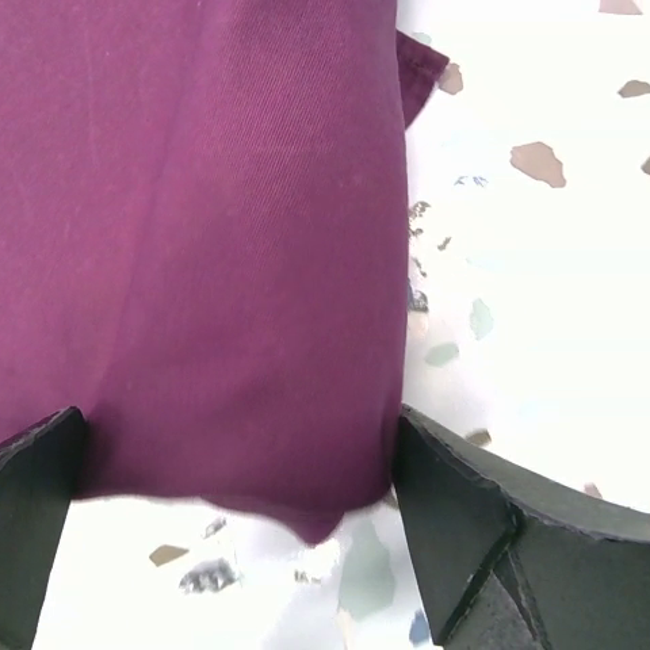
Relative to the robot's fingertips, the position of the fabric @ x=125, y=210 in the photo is higher.
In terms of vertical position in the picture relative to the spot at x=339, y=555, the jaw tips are further up.
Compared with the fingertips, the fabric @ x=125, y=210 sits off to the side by 3.2 centimeters left.
